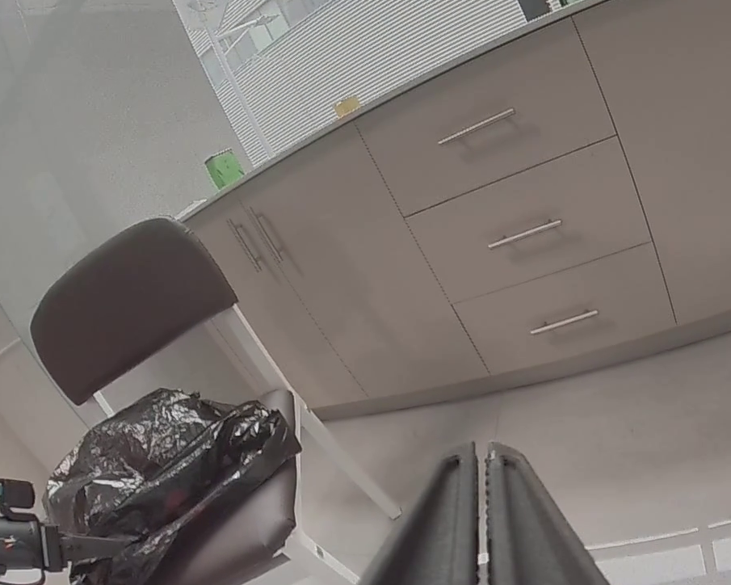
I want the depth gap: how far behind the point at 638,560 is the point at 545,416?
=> 15.6 inches behind.
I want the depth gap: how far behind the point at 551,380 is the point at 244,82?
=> 24.2 inches behind.
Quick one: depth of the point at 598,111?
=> Roughly 22.9 inches from the viewpoint.
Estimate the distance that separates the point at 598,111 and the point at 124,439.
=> Best guess: 36.6 inches.
